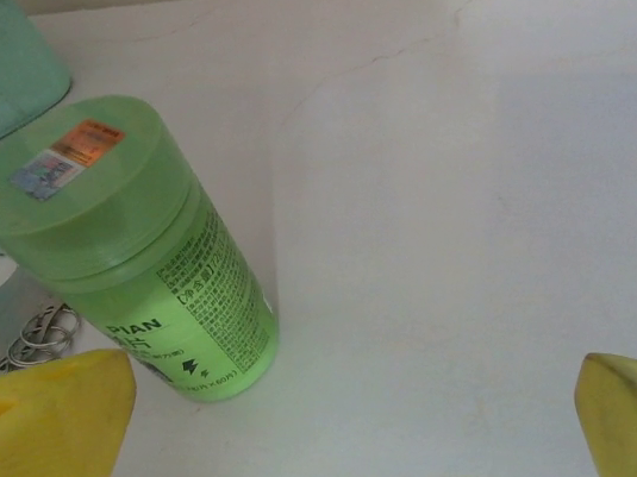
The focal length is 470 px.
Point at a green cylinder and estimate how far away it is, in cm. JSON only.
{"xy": [91, 196], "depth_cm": 10.2}
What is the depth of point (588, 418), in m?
0.090
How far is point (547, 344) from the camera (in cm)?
17.0
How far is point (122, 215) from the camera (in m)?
0.106
